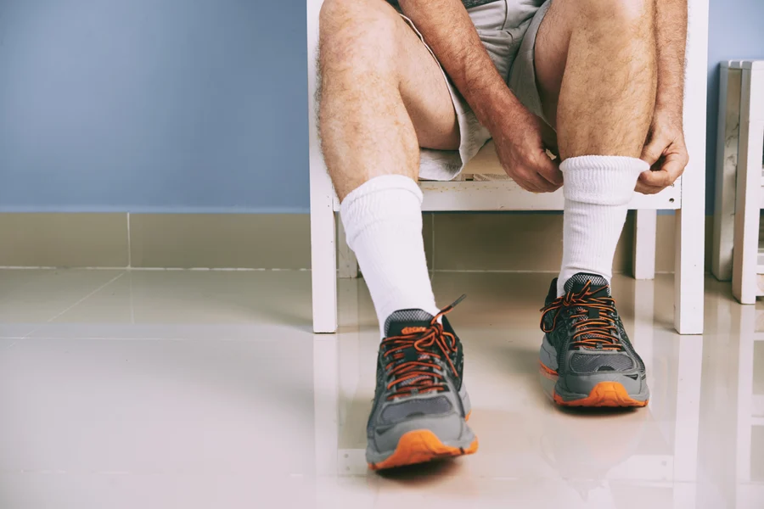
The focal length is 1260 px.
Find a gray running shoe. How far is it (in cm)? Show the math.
Location: (418, 393)
Edges: (412, 464), (424, 311)
Size in pixels = sqrt((424 - 412)**2 + (464 - 311)**2) = 153 px
Actual size ~ 16.8 cm
Depth = focal length * actual size / size in pixels = 1260 * 16.8 / 153 = 138.4 cm
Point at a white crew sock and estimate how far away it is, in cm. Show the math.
Location: (389, 244)
Edges: (375, 178), (404, 309)
Size in pixels = sqrt((404 - 375)**2 + (309 - 178)**2) = 134 px
Actual size ~ 15.4 cm
Depth = focal length * actual size / size in pixels = 1260 * 15.4 / 134 = 144.8 cm
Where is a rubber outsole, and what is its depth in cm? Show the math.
Location: (421, 450)
Edges: (369, 463), (477, 441)
Size in pixels = sqrt((477 - 369)**2 + (463 - 441)**2) = 110 px
Actual size ~ 11.7 cm
Depth = focal length * actual size / size in pixels = 1260 * 11.7 / 110 = 134.0 cm
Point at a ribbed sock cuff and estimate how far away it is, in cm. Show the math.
Location: (601, 178)
Edges: (564, 181), (649, 168)
Size in pixels = sqrt((649 - 564)**2 + (181 - 168)**2) = 86 px
Actual size ~ 10.9 cm
Depth = focal length * actual size / size in pixels = 1260 * 10.9 / 86 = 159.7 cm
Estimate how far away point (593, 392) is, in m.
1.527
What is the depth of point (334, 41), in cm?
155.0
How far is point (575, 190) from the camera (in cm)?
161.1
